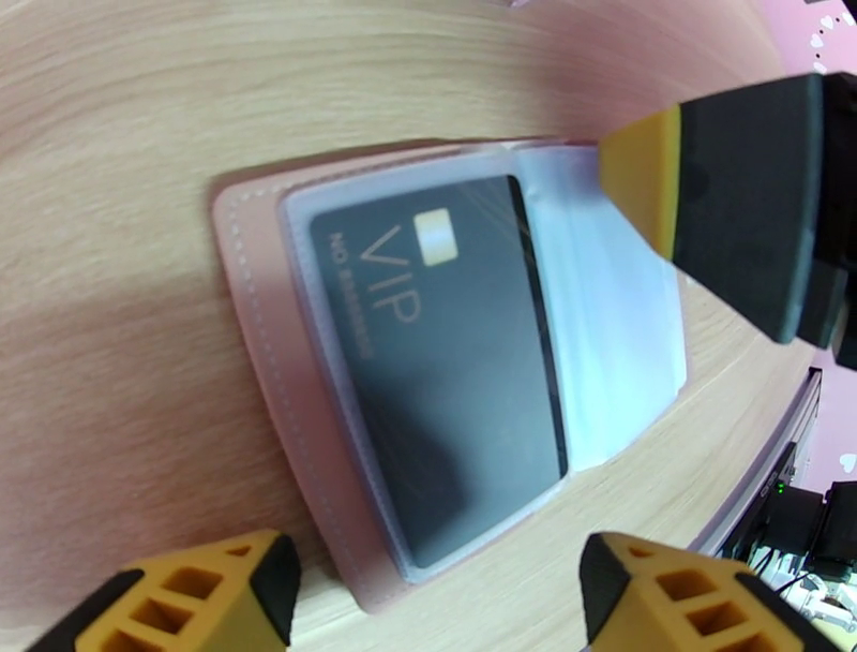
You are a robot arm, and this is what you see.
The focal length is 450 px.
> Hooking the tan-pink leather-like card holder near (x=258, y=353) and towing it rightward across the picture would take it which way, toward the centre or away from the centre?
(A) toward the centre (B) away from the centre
A
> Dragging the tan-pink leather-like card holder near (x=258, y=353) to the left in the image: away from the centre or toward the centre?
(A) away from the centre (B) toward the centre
A
